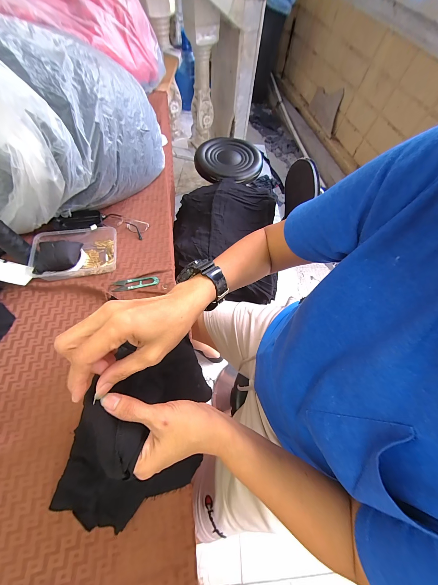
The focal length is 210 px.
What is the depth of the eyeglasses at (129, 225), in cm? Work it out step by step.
Endpoints: (103, 213), (143, 233)
True size ≈ 11.7 cm
Apparent size = √((143 − 103)² + (233 − 213)²) = 45 px
Distance from the camera = focal length × true size / apparent size = 210 × 11.7 / 45 = 54.6 cm
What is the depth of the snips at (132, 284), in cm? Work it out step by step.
Endpoints: (112, 287), (159, 279)
True size ≈ 10.9 cm
Apparent size = √((159 − 112)² + (287 − 279)²) = 48 px
Distance from the camera = focal length × true size / apparent size = 210 × 10.9 / 48 = 47.7 cm
